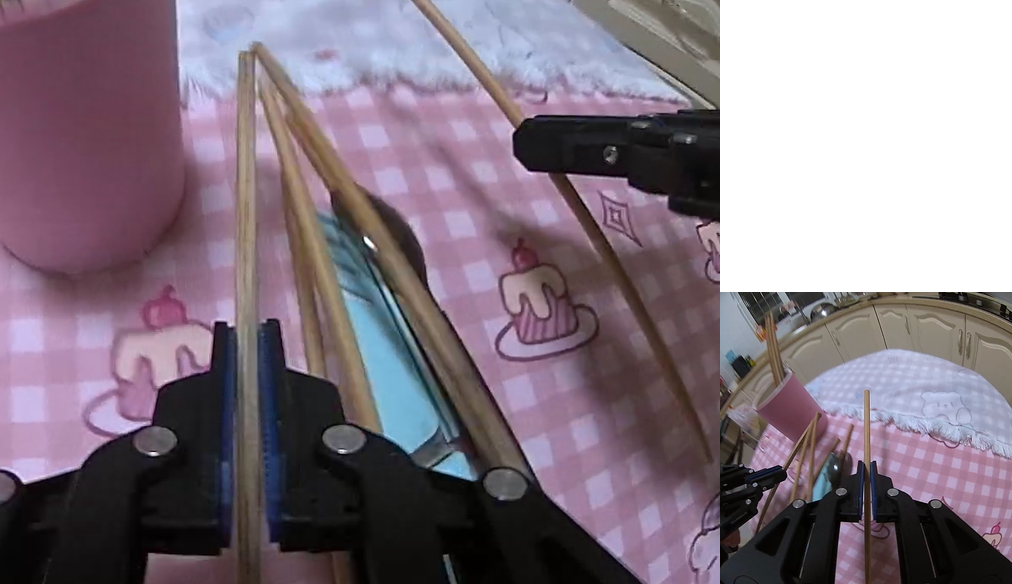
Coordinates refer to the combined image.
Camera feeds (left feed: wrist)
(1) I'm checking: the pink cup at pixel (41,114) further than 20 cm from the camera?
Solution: No.
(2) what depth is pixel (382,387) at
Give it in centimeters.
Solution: 17.1 cm.
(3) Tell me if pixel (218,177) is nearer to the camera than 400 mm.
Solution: Yes.
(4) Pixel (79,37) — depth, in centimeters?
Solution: 8.7 cm.
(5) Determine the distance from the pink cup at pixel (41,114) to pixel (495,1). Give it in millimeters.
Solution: 306 mm.
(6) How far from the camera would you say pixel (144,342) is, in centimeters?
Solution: 16.1 cm.
